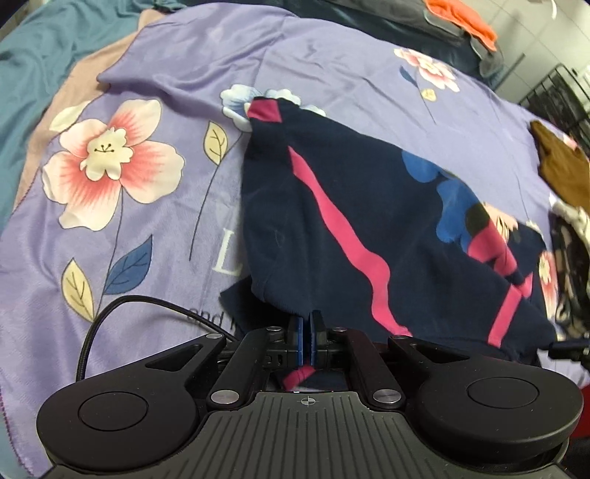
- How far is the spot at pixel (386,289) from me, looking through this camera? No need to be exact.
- 0.22 m
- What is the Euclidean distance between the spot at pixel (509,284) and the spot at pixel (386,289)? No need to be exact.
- 0.15 m
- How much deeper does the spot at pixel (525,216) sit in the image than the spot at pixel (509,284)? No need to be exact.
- 0.11 m
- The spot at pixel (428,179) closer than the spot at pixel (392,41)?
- yes
